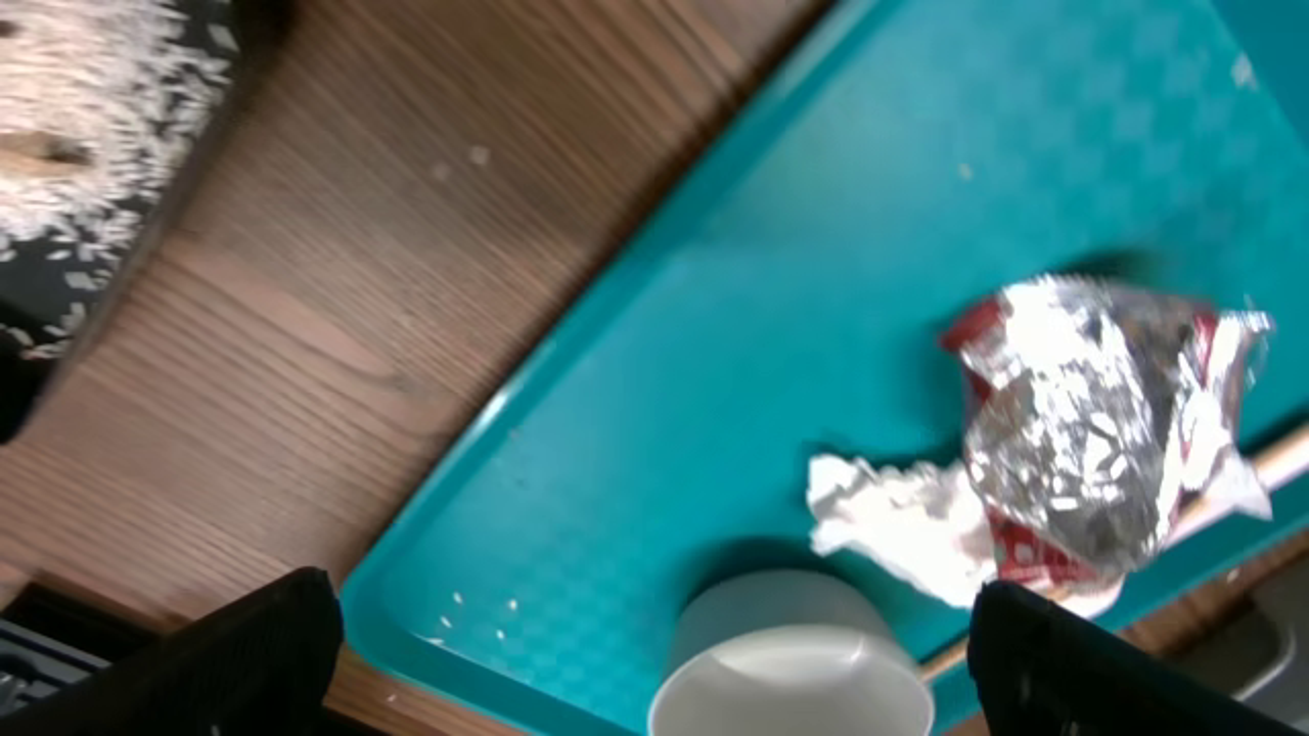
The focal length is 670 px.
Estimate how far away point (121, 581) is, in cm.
29.7
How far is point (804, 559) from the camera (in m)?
0.301
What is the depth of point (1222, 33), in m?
0.195
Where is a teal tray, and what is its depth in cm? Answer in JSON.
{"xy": [978, 144], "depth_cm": 20.9}
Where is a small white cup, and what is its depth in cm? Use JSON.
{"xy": [792, 667], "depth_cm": 31.4}
